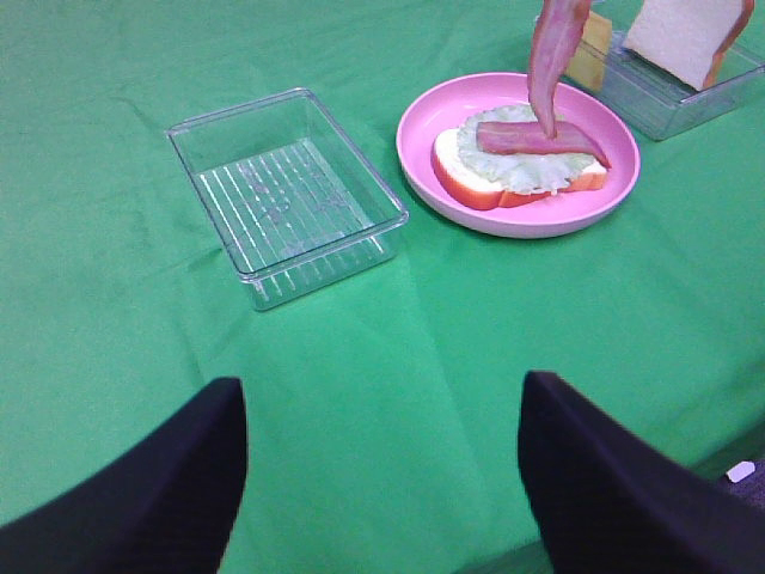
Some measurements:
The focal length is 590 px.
Counting only the direction the gripper points, the bacon strip near [503, 138] is ahead of the jaw tips by 42.7 centimetres.
Measured left/right from the fingertips, the bacon strip near [503, 138] sits 11.6 centimetres to the right.
